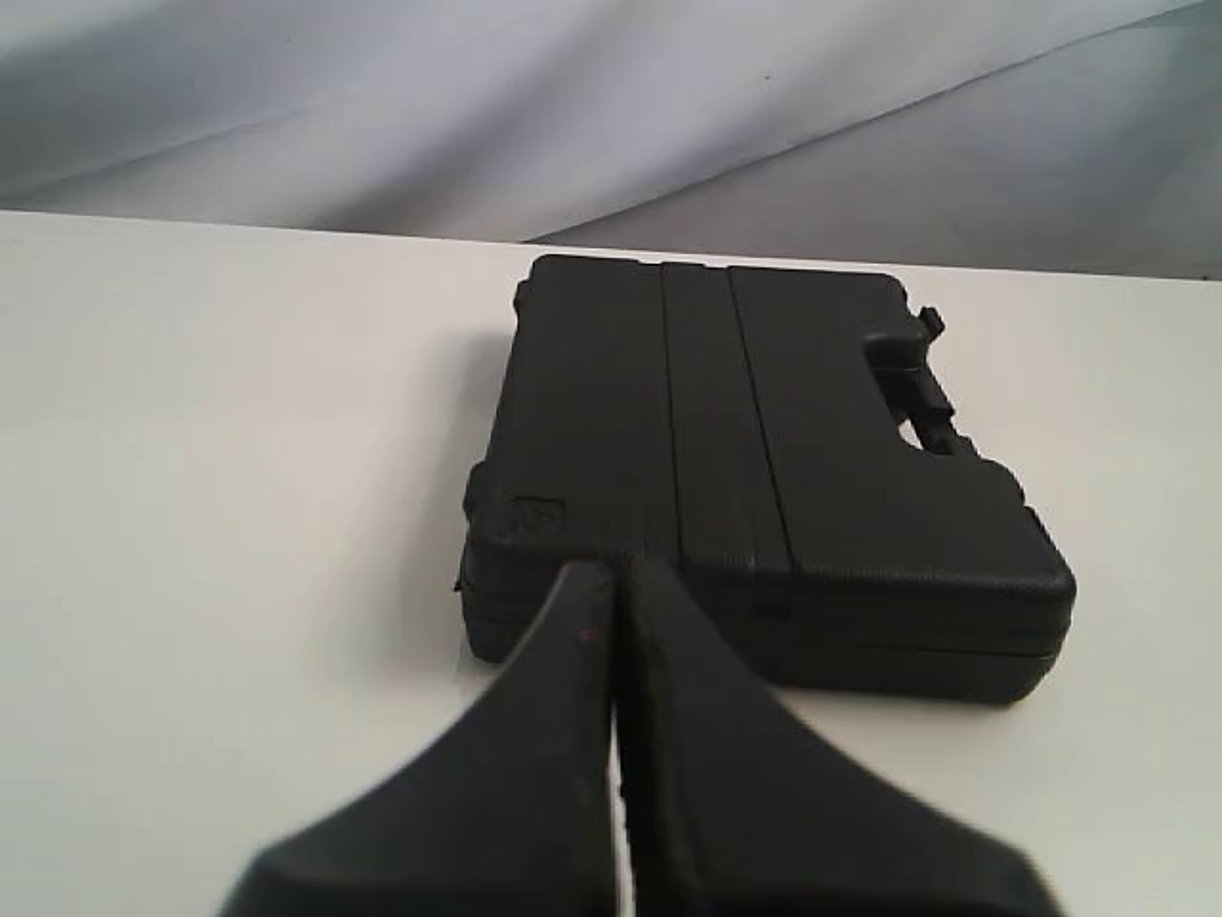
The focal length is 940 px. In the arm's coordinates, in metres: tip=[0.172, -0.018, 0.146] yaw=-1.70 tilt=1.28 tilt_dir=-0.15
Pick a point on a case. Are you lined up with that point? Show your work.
Case: pixel (697, 419)
Spot straight below the gripper: below the picture
Error right in the picture ≈ 0.047 m
Error up in the picture ≈ 0.234 m
Picture right, in the arm's axes = (cos(yaw), sin(yaw)) = (cos(-1.70), sin(-1.70)) = (-0.129, -0.992)
Picture up, in the arm's axes = (-sin(yaw), cos(yaw)) = (0.992, -0.129)
Move = error right × picture right + error up × picture up = 0.047 × (-0.129, -0.992) + 0.234 × (0.992, -0.129) = (0.226, -0.077) m
Target = tip + move = (0.172, -0.018) + (0.226, -0.077) = (0.398, -0.095) m
Distance to move = √(0.226² + (-0.077)²) = 0.239 m
Lined up (within 0.02 m)? 0.239 ≥ 0.02, so no
